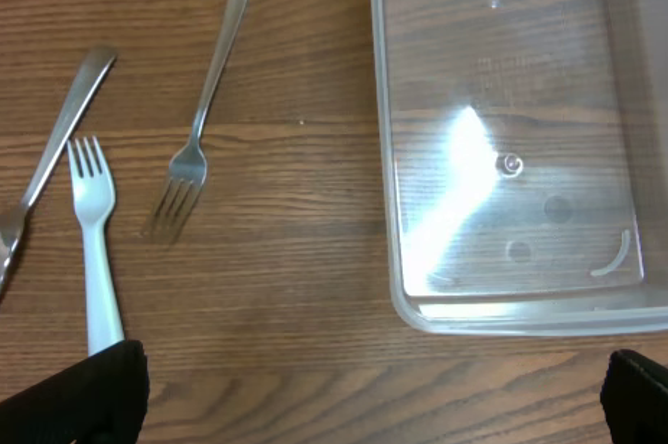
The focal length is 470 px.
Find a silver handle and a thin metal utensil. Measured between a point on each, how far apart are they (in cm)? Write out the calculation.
Silver handle: at (98, 59), depth ~ 31.2 cm
Thin metal utensil: at (185, 178), depth ~ 30.1 cm
Offset in the image plane ~ 10.2 cm
Depth offset = 31.2 - 30.1 = 1.1 cm
Total distance = sqrt(offset in the image plane**2 + depth offset**2) = sqrt(10.2**2 + 1.1**2) = 10.3 cm
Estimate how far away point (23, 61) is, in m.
0.312
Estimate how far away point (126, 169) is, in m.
0.300
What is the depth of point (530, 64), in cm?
32.7
